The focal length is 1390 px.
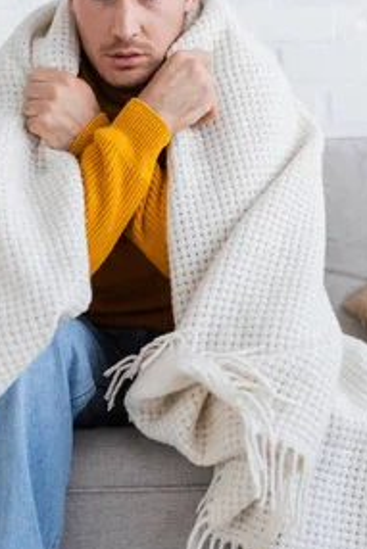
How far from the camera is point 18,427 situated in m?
1.44

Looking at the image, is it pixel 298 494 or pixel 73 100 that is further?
pixel 73 100

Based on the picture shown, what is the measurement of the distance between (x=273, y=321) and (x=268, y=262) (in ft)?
0.31

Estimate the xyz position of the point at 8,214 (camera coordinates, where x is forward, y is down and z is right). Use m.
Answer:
(1.57, -0.07, -0.20)

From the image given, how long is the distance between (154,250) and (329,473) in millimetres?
385

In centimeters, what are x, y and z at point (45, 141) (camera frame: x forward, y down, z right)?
(168, -16, -17)

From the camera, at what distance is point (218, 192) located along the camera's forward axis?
1639 mm

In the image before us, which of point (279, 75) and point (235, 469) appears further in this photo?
point (279, 75)

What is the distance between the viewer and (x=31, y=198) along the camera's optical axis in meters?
1.62

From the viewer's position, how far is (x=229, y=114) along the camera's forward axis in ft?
5.63

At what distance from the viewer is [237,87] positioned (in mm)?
1741

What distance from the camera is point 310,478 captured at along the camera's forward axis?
1.42 meters

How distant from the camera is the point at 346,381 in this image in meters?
1.58

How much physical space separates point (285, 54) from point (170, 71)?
0.86 m

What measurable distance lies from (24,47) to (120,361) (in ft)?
1.42

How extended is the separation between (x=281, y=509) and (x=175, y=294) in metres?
0.31

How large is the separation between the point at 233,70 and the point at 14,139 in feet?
0.97

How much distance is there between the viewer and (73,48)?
69.6 inches

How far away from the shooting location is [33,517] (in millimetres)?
1427

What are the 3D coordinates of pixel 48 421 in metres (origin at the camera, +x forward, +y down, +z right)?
(1.49, 0.16, -0.15)

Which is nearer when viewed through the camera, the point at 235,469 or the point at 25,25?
the point at 235,469
